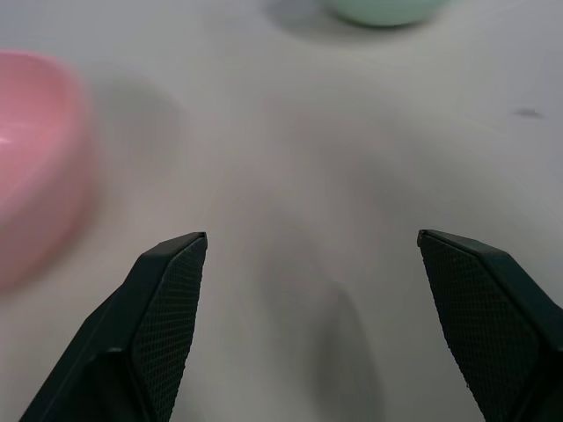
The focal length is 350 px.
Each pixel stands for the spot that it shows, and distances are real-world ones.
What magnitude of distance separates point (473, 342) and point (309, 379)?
78 millimetres

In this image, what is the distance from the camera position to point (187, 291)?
0.084m

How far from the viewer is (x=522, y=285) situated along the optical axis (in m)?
0.066

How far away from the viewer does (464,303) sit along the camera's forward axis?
0.077 metres

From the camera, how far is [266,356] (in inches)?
5.43

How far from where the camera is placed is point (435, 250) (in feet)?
0.302

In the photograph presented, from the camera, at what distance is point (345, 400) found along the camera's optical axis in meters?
0.128

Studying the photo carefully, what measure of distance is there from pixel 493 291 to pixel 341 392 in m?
0.084

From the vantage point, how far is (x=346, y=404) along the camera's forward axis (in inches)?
5.01

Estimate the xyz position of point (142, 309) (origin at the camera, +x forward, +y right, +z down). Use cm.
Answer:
(6.2, -2.5, 1.8)

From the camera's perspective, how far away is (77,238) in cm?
18.4

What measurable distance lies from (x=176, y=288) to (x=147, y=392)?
2.1 cm

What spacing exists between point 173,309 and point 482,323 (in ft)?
0.212

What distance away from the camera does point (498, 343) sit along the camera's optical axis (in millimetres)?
66

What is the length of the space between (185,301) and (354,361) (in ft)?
0.275

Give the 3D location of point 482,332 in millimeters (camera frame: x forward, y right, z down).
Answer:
(71, 41, 25)

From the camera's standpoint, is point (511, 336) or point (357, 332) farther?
point (357, 332)

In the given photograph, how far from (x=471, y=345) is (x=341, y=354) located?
2.85 inches

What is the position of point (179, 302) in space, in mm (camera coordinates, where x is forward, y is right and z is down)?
(78, -23, 20)

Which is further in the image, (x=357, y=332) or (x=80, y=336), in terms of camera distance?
(x=357, y=332)

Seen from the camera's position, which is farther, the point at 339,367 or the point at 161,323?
the point at 339,367
